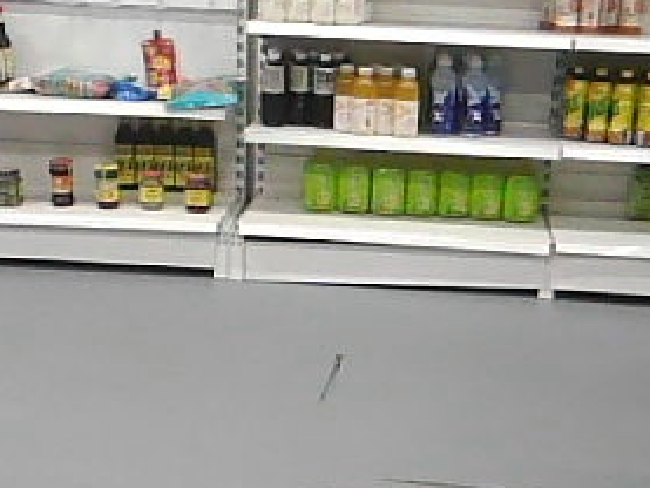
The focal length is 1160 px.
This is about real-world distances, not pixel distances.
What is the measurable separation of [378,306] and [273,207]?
21.78 inches

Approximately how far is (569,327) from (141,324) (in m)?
1.100

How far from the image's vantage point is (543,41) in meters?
3.147

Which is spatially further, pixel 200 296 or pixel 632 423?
pixel 200 296

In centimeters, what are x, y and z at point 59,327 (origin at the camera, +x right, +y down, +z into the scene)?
(-65.5, 20.7, 288.8)

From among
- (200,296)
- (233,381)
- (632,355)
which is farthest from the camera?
(200,296)

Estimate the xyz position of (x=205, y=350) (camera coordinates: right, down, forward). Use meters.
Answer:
(-0.289, 0.257, 2.782)

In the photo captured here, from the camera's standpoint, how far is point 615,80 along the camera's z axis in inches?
126.55

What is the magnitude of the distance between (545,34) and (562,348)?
92.1cm

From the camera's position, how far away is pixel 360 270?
129.04 inches

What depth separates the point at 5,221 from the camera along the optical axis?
10.874 feet

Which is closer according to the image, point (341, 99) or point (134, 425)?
point (134, 425)

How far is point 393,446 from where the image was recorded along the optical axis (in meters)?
2.301

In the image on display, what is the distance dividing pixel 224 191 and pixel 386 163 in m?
0.555

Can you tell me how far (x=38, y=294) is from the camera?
3137mm

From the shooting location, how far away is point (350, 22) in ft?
10.496

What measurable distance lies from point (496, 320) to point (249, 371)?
2.436ft

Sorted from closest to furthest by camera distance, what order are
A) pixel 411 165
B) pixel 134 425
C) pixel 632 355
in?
pixel 134 425
pixel 632 355
pixel 411 165

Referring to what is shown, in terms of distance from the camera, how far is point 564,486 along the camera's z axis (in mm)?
2159

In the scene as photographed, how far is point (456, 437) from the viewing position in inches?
92.84

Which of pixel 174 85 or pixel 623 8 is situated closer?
pixel 623 8

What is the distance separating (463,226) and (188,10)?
1.050m

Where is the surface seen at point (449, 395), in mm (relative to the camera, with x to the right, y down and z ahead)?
(274, 338, 2569)
